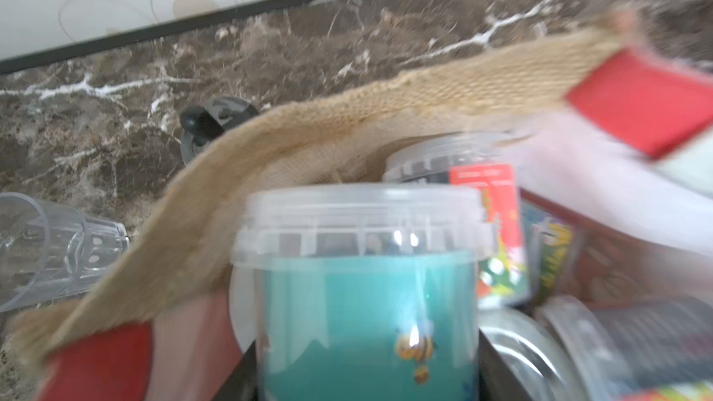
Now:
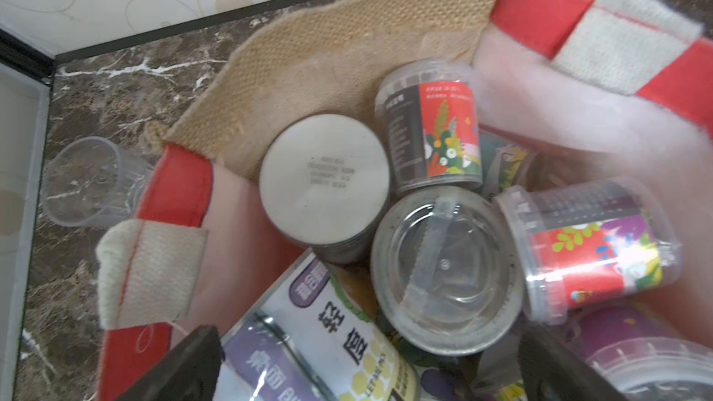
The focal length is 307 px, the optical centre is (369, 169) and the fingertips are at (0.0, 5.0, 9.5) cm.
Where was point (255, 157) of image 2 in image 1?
[220, 268]
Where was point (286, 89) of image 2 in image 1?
[263, 182]
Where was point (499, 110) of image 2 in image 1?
[539, 179]
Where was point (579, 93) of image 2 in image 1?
[676, 195]
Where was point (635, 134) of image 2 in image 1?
out of view
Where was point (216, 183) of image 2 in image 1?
[159, 346]
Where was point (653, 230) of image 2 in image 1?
out of view
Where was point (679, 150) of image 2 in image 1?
out of view
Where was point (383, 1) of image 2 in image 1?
[418, 84]
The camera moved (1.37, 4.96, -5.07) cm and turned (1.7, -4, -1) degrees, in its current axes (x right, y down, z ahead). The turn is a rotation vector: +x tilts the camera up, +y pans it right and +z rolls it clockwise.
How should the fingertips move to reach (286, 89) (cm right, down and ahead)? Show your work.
Same point in image 1: (263, 182)
Lens distortion: small
Corrected for the turn = (263, 182) rotated by (-1.7, 4, 1) degrees = (286, 189)
Shift in y = 189 - 89 = 100 px
Pixels from centre = 189 - 169 = 20 px
Depth = (focal length * move down - pixels from centre * move ahead) / shift = (307 * 4.96 - 20 * (-5.07)) / 100 = (1522.72 - (-101.4)) / 100 = 1624.12 / 100 = 16.2 cm
Right of the camera ~ -4.4 cm
Down from the camera ~ -3.9 cm
Offset = (right, down, depth) - fingertips = (-4.4, -3.9, 16.2) - (0.0, 5.0, 9.5) = (-4.4, -8.9, 6.7) cm
Between the fingers? no
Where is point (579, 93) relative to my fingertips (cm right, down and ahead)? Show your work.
Same point in image 1: (676, 195)
Lens distortion: small
Corrected for the turn = (676, 195) rotated by (-1.7, 4, 1) degrees = (723, 213)
Shift in x = 723 - 579 = 144 px
Pixels from centre = 723 - 369 = 354 px
Depth = (focal length * move right - pixels from centre * move ahead) / shift = (307 * 1.37 - 354 * (-5.07)) / 144 = (420.59 - (-1794.78)) / 144 = 2215.37 / 144 = 15.4 cm
Right of the camera ~ 10.6 cm
Down from the camera ~ -3.6 cm
Offset = (right, down, depth) - fingertips = (10.6, -3.6, 15.4) - (0.0, 5.0, 9.5) = (10.6, -8.6, 5.9) cm
Between the fingers? no
